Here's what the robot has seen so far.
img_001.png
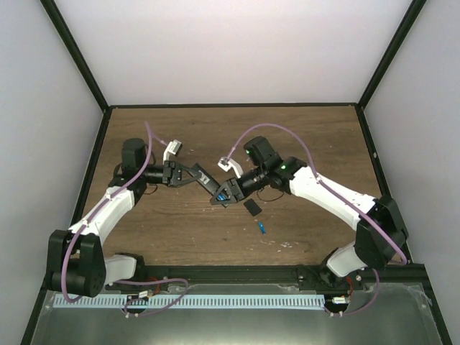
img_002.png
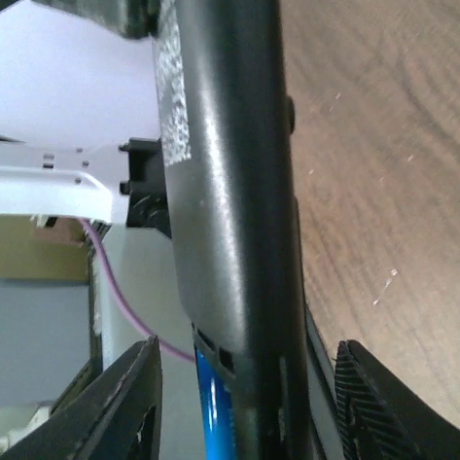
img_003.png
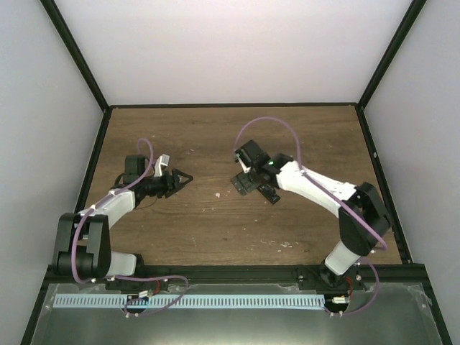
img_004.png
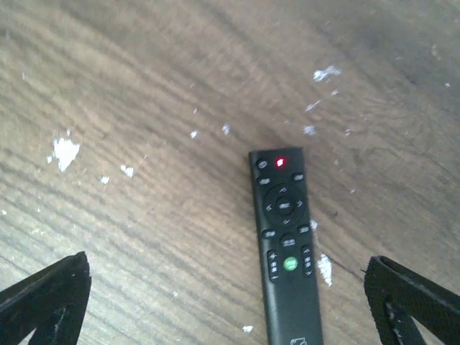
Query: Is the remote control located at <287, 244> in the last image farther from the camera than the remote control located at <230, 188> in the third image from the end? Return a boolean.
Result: true
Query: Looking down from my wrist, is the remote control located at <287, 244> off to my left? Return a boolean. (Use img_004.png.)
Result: false
